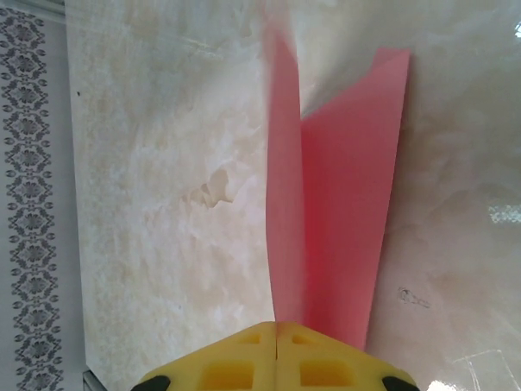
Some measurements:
Q1. The pink-red paper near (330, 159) is the target. How far do I shift sideways and vertically to align?
A1. 1.0 inches right, 0.9 inches up

Q2. fingertips to the pink-red paper, forward component along the tool axis only?
A2. 3.6 inches

